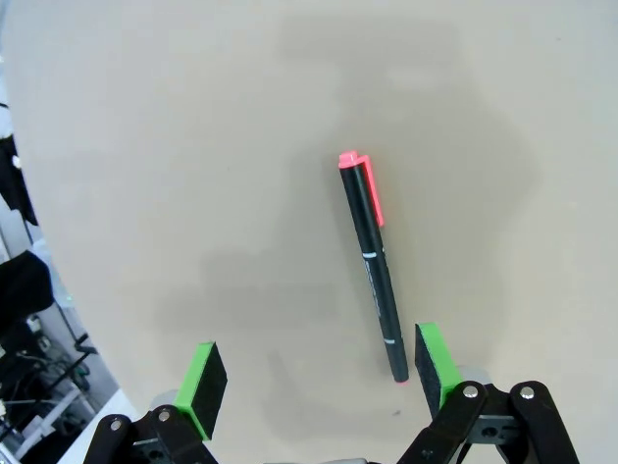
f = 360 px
(1) how far between the spot at pixel (242, 305) and the pink-ended pen at (374, 274)
Use cm.
Solution: About 8.4 centimetres.
(2) which of the spot at pixel (321, 391) and the pink-ended pen at (374, 274) does the camera see from farther away
Solution: The spot at pixel (321, 391).
(3) Is the spot at pixel (597, 379) farther from the camera than the spot at pixel (41, 306)? Yes or no?
Solution: No.
(4) Given 2.9 centimetres, is the spot at pixel (550, 423) nearer the camera than that? Yes or no?
Solution: No.
(5) Which is nearer to the camera, would you say: the spot at pixel (242, 305) or the spot at pixel (426, 141)?
Solution: The spot at pixel (426, 141).
(6) Depth to the spot at pixel (471, 249), please. Use cm.
Solution: About 16.7 centimetres.
